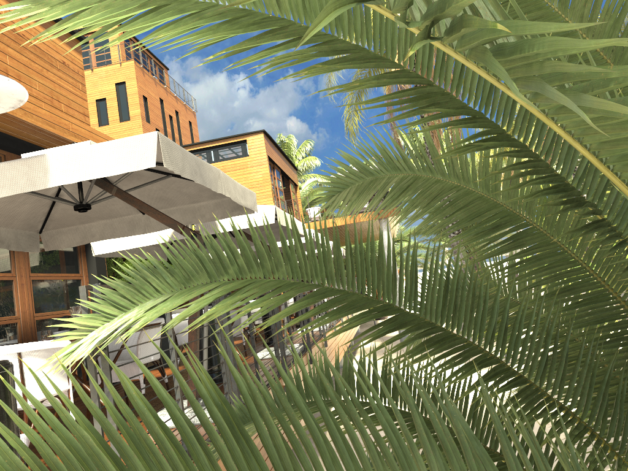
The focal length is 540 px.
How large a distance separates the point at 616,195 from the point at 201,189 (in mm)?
4364

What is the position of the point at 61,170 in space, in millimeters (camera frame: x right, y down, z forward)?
(-1499, -325, 3222)

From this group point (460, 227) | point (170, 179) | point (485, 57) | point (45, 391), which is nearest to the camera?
point (485, 57)

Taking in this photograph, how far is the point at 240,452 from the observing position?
887 millimetres

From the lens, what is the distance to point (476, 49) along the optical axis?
520 mm

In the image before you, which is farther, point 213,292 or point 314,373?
point 314,373

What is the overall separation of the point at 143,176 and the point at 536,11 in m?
3.92

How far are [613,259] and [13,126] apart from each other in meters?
5.73

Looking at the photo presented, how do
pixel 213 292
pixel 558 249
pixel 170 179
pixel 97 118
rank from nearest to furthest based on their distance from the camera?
pixel 213 292, pixel 558 249, pixel 170 179, pixel 97 118

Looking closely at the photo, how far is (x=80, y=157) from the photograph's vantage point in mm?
3214

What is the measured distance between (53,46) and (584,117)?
311 inches

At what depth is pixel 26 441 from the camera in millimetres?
3202

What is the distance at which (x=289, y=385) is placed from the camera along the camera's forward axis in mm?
999

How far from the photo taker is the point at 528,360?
1609 mm

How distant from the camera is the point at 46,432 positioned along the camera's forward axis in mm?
864

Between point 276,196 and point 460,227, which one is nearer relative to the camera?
point 460,227

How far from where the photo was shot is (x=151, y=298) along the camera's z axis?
2.07 meters

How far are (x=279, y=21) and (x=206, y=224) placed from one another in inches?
209

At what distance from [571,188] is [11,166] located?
3.13m

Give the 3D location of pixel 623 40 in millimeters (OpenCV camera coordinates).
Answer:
(162, -97, 285)

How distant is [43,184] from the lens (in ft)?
10.6

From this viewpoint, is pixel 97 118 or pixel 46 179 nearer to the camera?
pixel 46 179

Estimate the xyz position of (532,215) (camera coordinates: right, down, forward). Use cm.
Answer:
(85, -4, 211)
